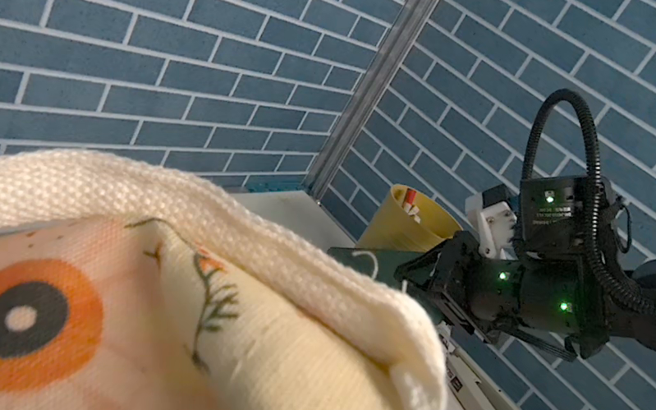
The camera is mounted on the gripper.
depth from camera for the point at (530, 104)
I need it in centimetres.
Roughly 82.4 centimetres.
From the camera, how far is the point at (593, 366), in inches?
Roughly 31.6 inches.
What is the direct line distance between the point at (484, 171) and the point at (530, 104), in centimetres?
Roughly 11.5 centimetres.
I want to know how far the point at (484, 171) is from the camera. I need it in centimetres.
Roughly 87.0 centimetres.
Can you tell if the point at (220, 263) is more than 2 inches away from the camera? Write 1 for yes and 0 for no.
1
